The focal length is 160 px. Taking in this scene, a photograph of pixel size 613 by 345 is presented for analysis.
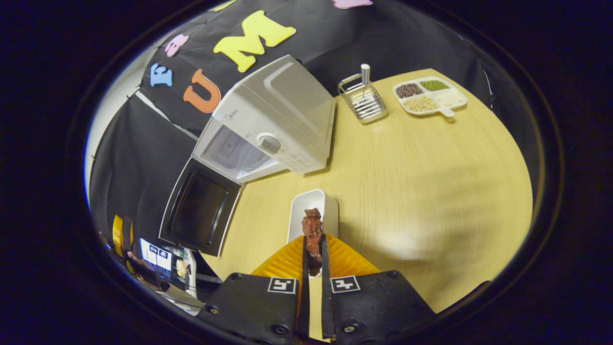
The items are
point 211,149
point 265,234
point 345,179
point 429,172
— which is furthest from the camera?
point 211,149

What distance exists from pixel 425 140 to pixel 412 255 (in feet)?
0.688

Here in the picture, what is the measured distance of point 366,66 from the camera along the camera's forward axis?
0.170 meters

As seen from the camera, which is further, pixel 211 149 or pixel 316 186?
pixel 211 149

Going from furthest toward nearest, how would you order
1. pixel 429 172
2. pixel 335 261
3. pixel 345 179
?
pixel 345 179 → pixel 429 172 → pixel 335 261

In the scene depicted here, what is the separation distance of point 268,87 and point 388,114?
0.853 ft

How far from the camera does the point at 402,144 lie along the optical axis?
232 mm

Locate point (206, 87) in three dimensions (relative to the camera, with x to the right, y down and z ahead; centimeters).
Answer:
(-54.9, -54.1, 54.7)

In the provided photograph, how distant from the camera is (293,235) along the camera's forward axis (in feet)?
0.768

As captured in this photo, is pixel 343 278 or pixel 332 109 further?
pixel 332 109

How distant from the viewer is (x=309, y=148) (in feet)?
0.899

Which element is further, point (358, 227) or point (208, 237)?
point (208, 237)

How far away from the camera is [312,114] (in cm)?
30.4

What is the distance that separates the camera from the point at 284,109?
240mm

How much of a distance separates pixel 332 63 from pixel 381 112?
37.2 cm

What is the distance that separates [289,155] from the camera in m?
0.282

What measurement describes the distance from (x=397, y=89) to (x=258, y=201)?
54.1 cm

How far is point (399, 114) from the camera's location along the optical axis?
264 mm

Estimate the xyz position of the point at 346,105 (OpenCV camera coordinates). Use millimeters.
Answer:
(118, -249, 417)

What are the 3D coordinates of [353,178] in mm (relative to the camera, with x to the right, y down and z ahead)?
(83, 6, 269)

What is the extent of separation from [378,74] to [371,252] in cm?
64.6

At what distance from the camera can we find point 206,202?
463 mm

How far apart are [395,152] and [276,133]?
208 mm
